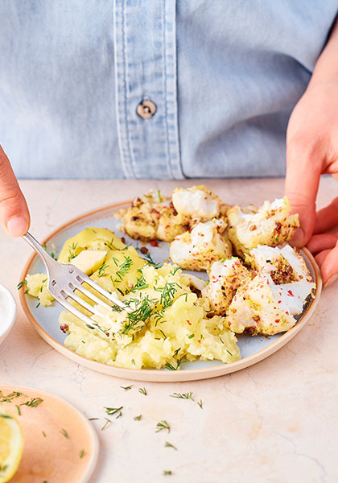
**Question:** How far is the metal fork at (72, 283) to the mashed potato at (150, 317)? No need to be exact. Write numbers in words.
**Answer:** Seven centimetres

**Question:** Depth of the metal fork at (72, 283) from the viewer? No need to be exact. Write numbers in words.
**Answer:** Sixty centimetres

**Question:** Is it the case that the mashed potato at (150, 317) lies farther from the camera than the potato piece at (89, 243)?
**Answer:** Nope

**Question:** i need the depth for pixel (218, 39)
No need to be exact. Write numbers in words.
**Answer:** Seventy-three centimetres

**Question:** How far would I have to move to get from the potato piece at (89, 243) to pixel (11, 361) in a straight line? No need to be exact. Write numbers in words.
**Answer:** Thirteen centimetres

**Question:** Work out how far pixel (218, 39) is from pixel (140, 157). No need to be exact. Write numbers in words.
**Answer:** Thirteen centimetres

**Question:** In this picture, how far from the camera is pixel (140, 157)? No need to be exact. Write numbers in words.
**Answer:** Seventy-seven centimetres

